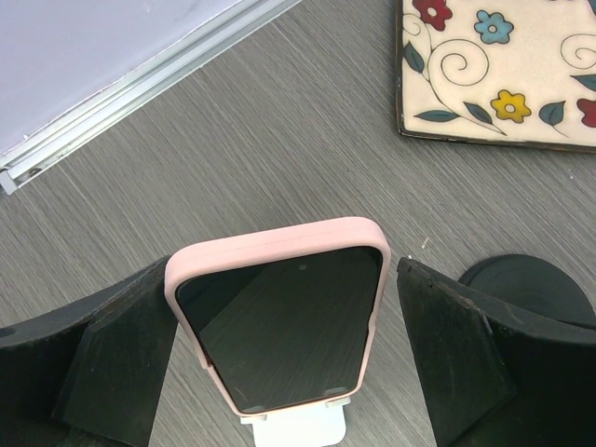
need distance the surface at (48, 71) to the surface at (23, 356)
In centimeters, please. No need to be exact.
34 cm
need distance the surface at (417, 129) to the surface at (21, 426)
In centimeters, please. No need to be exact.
30 cm
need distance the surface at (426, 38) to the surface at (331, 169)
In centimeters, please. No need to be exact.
15 cm
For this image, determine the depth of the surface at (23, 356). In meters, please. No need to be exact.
0.06 m
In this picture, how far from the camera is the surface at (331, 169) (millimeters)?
306 mm
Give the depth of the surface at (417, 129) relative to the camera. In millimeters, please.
296 mm
